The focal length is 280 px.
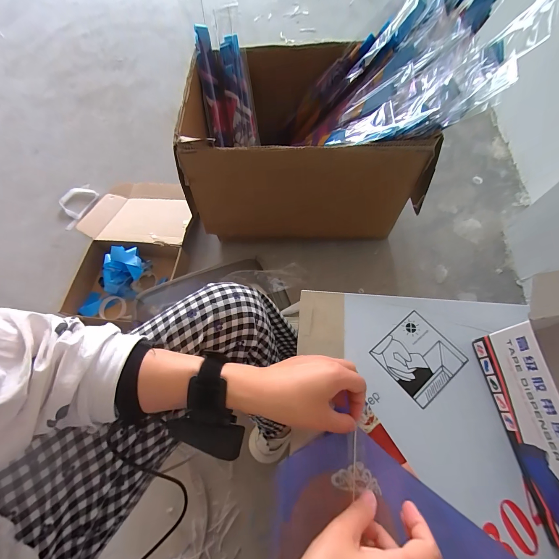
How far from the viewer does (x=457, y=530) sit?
0.293 meters

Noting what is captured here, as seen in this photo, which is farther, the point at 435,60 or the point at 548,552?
the point at 435,60

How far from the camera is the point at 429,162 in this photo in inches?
26.40

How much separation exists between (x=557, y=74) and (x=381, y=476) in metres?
1.549

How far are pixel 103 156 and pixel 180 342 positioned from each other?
1.551 metres

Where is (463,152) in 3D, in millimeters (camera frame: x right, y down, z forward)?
(721, -500, 1087)

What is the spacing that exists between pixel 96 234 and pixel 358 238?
0.892 m

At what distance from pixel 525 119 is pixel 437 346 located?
55.12 inches

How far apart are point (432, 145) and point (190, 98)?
0.699 metres

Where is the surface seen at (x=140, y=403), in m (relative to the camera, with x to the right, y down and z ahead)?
(-0.135, 0.120, 0.270)

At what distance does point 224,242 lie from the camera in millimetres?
973

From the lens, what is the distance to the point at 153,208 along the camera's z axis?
107.4 centimetres

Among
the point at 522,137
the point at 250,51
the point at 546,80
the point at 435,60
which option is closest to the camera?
the point at 435,60

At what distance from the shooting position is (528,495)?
0.996ft

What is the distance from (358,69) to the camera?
727mm

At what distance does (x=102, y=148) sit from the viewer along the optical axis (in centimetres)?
146.1

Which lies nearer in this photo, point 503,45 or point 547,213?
point 503,45

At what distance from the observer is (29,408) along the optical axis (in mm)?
235

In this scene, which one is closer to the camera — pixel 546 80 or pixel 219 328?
pixel 219 328

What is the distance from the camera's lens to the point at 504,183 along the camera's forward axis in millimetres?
1048

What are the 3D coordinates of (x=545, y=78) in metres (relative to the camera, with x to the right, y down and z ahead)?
(1.019, -0.768, 1.057)

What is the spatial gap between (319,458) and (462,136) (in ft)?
4.257

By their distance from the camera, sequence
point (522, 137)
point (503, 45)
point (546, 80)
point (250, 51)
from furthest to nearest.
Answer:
point (522, 137) → point (546, 80) → point (250, 51) → point (503, 45)
